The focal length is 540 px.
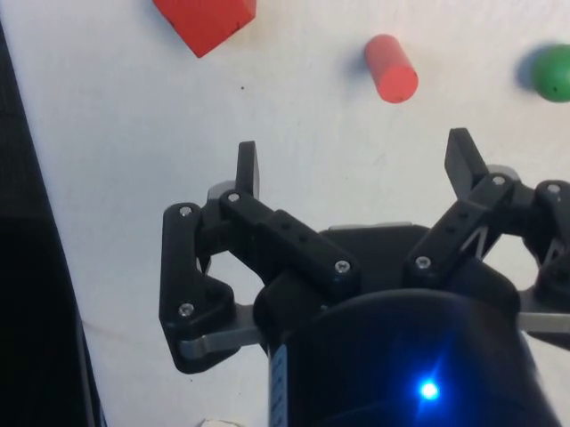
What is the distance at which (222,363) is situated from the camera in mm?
669

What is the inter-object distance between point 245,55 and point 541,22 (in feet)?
0.744

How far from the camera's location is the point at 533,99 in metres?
0.455

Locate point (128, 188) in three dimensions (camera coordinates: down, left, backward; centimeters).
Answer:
(-3.2, 14.6, -50.0)

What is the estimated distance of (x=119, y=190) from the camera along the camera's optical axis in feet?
1.647

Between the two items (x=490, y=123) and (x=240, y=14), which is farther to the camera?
(x=490, y=123)

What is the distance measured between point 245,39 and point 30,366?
1.149 meters

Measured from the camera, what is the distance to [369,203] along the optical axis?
0.520 m

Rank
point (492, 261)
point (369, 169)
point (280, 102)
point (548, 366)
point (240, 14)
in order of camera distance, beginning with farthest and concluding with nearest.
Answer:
point (548, 366), point (492, 261), point (369, 169), point (280, 102), point (240, 14)

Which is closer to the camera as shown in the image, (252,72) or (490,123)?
(252,72)

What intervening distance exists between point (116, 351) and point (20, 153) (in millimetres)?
890

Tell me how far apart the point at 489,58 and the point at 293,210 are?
8.42 inches

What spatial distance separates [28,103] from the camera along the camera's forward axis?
17.50 inches

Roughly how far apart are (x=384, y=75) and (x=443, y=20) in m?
0.081

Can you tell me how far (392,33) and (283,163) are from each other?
0.143 m

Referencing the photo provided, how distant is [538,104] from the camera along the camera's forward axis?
45.9 cm

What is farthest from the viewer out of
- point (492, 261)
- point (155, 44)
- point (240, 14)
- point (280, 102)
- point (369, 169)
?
point (492, 261)

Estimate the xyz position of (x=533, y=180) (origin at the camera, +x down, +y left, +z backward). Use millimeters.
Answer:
(-40, -229, -508)

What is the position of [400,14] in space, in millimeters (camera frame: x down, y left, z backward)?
(-156, -85, -408)

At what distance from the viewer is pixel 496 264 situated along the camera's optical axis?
57.7 cm

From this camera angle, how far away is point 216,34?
0.361 metres

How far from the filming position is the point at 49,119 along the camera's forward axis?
0.454 metres
